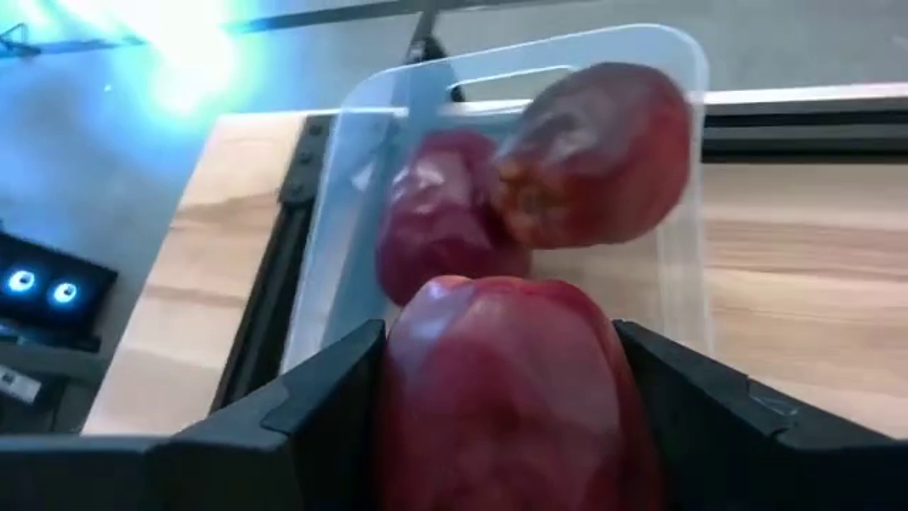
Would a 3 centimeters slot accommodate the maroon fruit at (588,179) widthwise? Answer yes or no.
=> no
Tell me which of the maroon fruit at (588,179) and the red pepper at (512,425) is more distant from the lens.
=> maroon fruit
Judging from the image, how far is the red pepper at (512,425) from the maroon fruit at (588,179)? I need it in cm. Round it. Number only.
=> 9
